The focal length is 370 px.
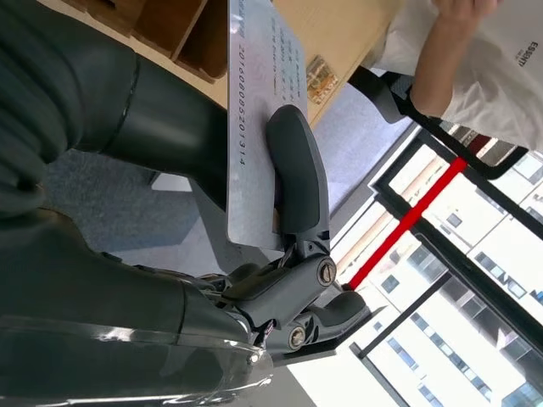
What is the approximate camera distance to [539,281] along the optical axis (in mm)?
2799

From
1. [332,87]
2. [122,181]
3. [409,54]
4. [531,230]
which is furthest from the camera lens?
[531,230]

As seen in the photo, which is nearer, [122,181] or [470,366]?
[122,181]

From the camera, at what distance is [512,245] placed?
2.968 meters

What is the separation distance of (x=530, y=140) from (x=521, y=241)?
8.979ft

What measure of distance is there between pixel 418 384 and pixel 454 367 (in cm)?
38.4

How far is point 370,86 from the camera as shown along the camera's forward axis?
88.0 centimetres

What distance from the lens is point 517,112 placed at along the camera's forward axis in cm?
71.6

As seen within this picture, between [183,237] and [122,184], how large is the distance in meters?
0.598

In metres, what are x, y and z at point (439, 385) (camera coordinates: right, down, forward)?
(1.539, 1.673, 3.200)

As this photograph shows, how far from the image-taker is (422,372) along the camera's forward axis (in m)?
3.283

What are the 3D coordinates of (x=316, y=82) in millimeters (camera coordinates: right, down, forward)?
(70, -187, 564)

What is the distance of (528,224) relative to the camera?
2882 mm

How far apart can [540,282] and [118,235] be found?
10.264 ft

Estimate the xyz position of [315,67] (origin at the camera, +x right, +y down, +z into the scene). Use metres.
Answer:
(0.065, -0.201, 0.536)

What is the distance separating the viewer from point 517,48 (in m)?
0.693

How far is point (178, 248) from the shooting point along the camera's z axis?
2040 millimetres

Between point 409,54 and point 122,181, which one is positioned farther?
point 122,181

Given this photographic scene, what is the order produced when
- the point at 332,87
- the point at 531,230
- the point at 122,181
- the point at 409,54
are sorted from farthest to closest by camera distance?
the point at 531,230 → the point at 122,181 → the point at 409,54 → the point at 332,87

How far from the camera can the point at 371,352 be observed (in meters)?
3.573

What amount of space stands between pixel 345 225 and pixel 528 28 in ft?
8.271

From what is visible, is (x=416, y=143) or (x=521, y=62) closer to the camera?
(x=521, y=62)

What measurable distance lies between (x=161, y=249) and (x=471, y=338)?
8.997ft
